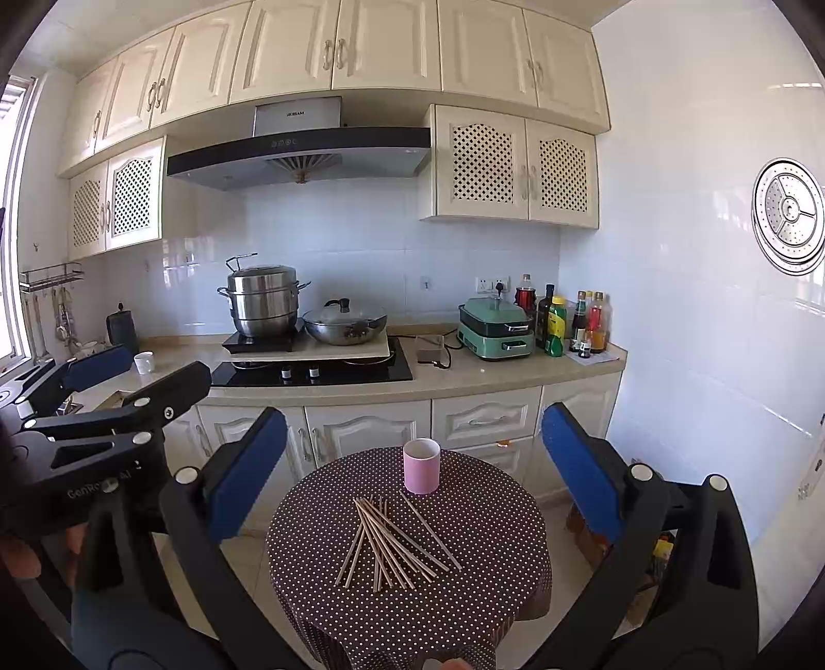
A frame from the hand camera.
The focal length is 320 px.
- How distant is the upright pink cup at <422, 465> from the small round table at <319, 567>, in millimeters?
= 299
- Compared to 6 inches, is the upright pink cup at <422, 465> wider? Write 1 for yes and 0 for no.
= 0
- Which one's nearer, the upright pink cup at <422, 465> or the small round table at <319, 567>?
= small round table
